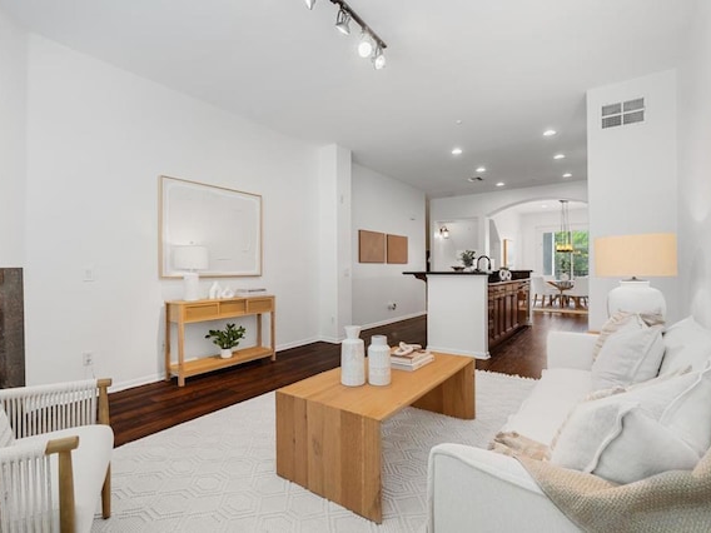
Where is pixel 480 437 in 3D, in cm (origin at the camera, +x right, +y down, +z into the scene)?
(79, 109, 236)

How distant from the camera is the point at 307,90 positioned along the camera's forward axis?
11.9 feet

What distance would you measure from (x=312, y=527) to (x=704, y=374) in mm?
1470

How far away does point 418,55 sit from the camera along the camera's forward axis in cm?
306

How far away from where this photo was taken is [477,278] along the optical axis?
449cm

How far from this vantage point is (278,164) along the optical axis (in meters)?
4.75

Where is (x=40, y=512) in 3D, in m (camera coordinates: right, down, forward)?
(-0.90, 0.70, 1.01)

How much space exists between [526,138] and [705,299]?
3.40m

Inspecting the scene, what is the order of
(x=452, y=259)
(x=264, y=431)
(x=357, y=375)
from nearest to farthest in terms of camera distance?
1. (x=357, y=375)
2. (x=264, y=431)
3. (x=452, y=259)

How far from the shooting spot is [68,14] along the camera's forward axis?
2470mm

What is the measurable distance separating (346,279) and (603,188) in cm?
327

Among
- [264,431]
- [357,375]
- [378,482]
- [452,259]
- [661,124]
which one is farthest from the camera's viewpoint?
[452,259]

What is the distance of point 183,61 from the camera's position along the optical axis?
308cm

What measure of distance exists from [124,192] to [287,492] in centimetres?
287

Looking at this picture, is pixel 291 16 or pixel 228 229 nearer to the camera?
pixel 291 16

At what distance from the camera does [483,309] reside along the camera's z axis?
14.5 feet

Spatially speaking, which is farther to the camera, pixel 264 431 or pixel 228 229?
pixel 228 229

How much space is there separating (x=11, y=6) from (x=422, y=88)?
10.6 feet

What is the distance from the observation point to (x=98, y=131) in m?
3.03

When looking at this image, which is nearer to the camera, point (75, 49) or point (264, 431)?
point (264, 431)

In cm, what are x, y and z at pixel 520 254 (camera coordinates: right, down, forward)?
(525, -38, 1196)

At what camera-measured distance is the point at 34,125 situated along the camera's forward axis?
2.64 metres

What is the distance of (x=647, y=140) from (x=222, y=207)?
4230mm
